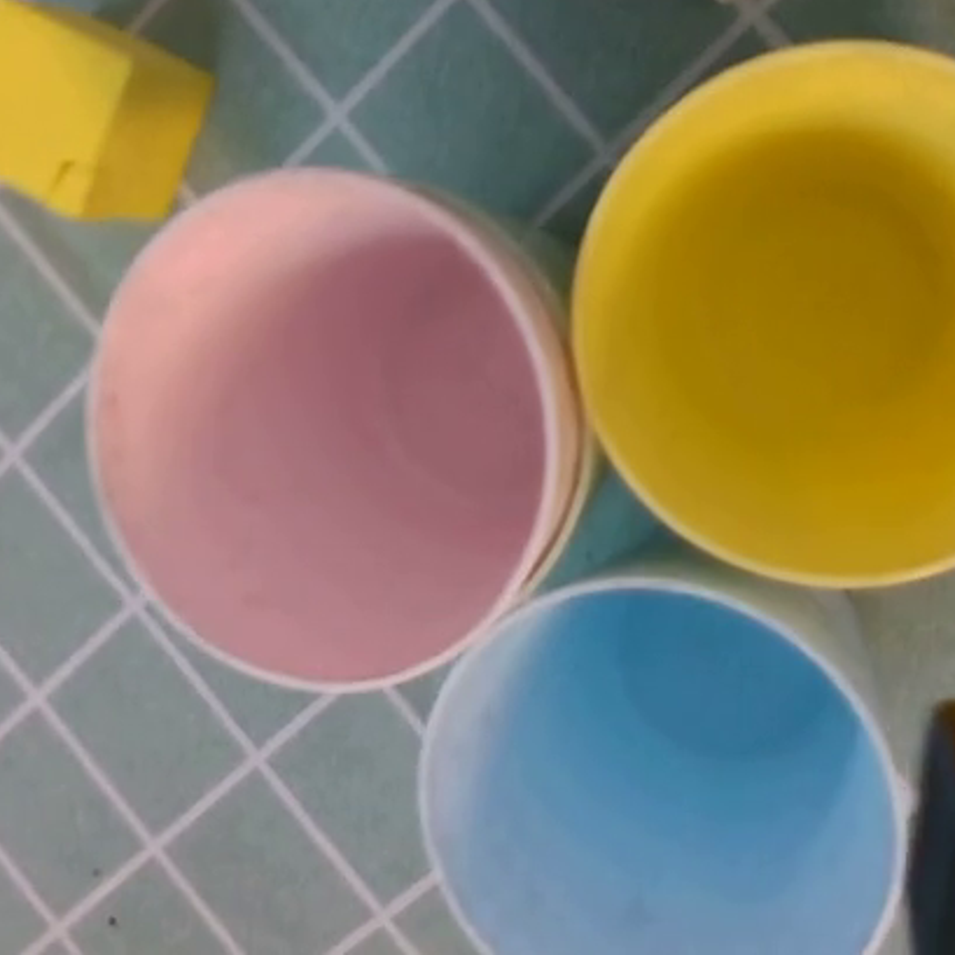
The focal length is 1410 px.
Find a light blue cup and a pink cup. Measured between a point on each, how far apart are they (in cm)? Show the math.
Light blue cup: at (664, 783), depth ≈ 28.4 cm
Pink cup: at (325, 419), depth ≈ 27.2 cm
Difference in the image plane ≈ 9.9 cm
Depth difference = 28.4 - 27.2 = 1.2 cm
Distance = sqrt(difference in the image plane^2 + depth difference^2) = sqrt(9.9^2 + 1.2^2) = 10.0 cm
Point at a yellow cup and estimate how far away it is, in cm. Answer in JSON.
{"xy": [848, 300], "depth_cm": 28.0}
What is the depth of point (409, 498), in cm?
28.0
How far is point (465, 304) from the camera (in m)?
0.29
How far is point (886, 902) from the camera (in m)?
0.22
